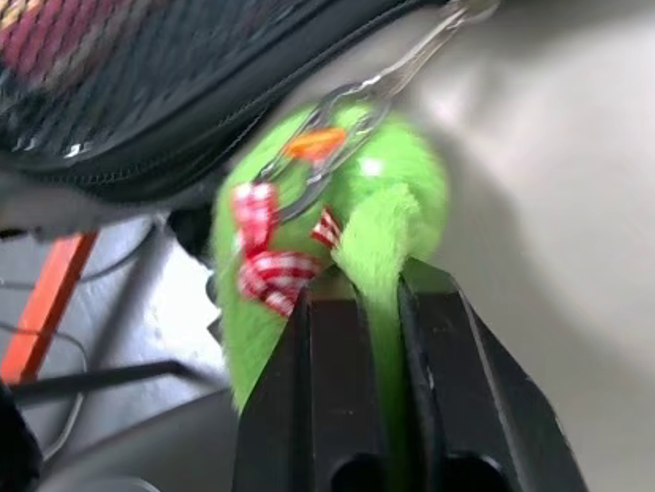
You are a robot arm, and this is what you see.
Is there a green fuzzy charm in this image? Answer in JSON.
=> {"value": true}
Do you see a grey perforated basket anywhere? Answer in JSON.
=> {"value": false}
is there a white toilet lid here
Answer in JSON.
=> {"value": false}
